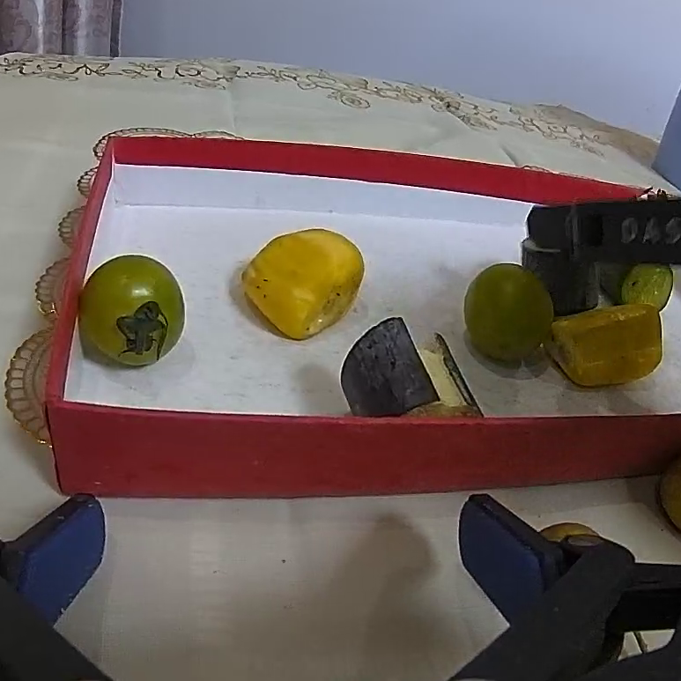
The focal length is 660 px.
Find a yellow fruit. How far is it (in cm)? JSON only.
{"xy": [300, 283], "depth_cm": 22.9}
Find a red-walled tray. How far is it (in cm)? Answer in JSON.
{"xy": [188, 188], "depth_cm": 30.7}
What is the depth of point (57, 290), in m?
0.246
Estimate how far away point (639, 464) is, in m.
0.194
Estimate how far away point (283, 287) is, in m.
0.230
